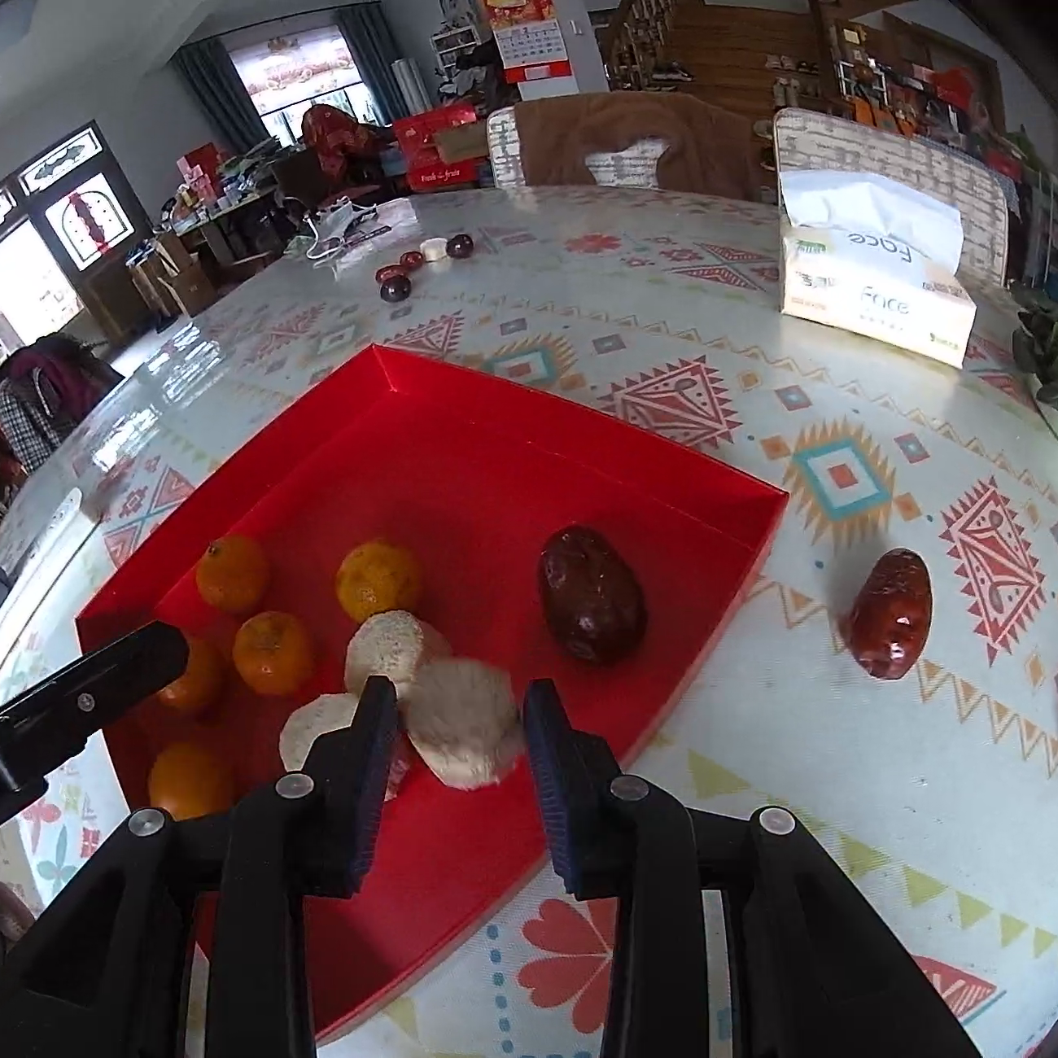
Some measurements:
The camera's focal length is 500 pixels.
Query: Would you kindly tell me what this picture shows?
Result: A black gripper holds a pale, roundish item over a shallow red box containing small orange fruits and a dark red date, on a patterned table in a cluttered room.
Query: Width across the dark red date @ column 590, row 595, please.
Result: 3.2 cm
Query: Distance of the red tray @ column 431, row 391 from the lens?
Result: 26.1 cm
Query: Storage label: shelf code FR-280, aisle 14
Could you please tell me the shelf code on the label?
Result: FR-280
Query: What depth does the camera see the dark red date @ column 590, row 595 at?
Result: 14.8 cm
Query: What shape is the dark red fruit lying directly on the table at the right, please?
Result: An elongated oval
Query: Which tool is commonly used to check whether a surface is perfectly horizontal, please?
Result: A spirit level
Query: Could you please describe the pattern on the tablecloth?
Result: It has colourful geometric shapes such as diamonds, triangles and zigzags, along with some flowers.
